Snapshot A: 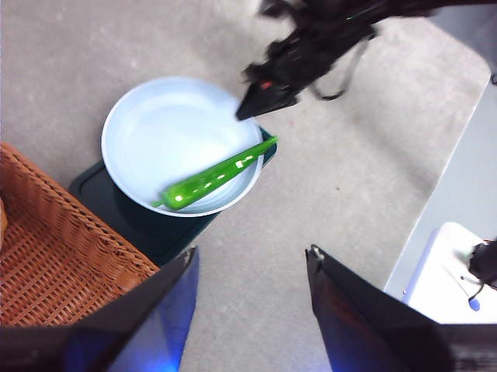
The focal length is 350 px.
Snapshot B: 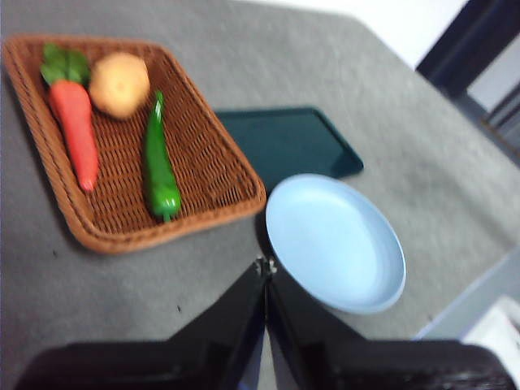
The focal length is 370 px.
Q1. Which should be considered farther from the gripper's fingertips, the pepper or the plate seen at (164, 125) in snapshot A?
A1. The plate

